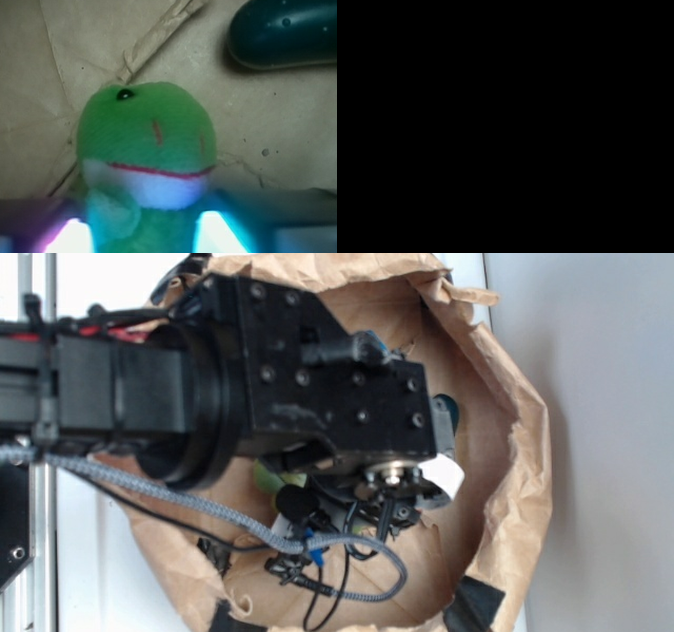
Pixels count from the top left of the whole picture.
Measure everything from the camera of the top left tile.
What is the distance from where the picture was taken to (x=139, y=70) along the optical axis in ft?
0.289

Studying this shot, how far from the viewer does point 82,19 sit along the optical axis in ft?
0.280

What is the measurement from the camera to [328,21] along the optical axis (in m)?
0.072

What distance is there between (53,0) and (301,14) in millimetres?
71

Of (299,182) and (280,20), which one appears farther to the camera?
(299,182)

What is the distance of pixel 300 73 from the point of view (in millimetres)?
91

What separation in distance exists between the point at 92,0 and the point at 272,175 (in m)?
0.078

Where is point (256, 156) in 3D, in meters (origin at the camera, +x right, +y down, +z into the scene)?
(0.027, 0.009, 0.094)

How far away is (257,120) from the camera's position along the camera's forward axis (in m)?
0.092

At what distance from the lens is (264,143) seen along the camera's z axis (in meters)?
0.093

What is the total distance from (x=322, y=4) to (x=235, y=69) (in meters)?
0.028

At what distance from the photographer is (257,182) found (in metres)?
0.095

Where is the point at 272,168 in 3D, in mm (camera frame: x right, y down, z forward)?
(32, 13, 94)

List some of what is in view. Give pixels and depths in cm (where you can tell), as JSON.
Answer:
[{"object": "smooth dark green cucumber", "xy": [324, 21], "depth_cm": 7.2}, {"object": "green animal", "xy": [147, 157]}]

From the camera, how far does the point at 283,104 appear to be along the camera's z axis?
92 millimetres
